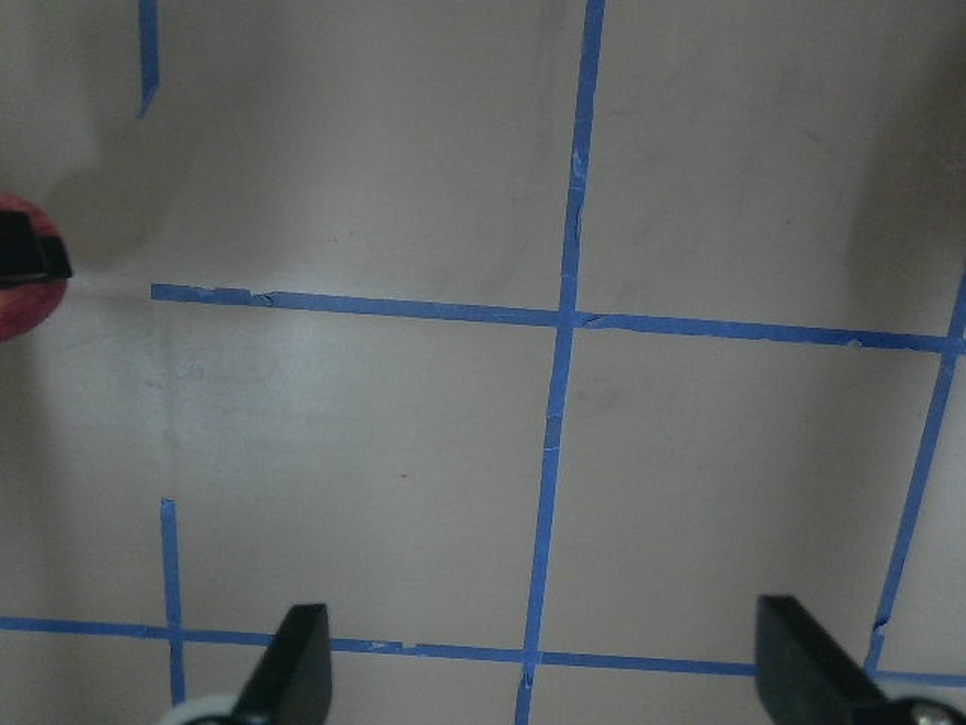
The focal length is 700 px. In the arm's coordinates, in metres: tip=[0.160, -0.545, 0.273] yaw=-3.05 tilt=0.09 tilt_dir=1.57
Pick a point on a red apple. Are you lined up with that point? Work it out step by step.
Red apple: pixel (27, 305)
Where the gripper would land: (509, 368)
Error right in the picture ≈ -0.229 m
Error up in the picture ≈ 0.054 m
Picture right, in the arm's axes = (cos(yaw), sin(yaw)) = (cos(-3.05), sin(-3.05)) = (-0.996, -0.091)
Picture up, in the arm's axes = (-sin(yaw), cos(yaw)) = (0.091, -0.996)
Move = error right × picture right + error up × picture up = -0.229 × (-0.996, -0.091) + 0.054 × (0.091, -0.996) = (0.233, -0.033) m
New position = tip + move = (0.160, -0.545) + (0.233, -0.033) = (0.393, -0.578) m
Distance to move = √(0.233² + (-0.033)²) = 0.235 m
Lined up (within 0.02 m)? 0.235 ≥ 0.02, so no
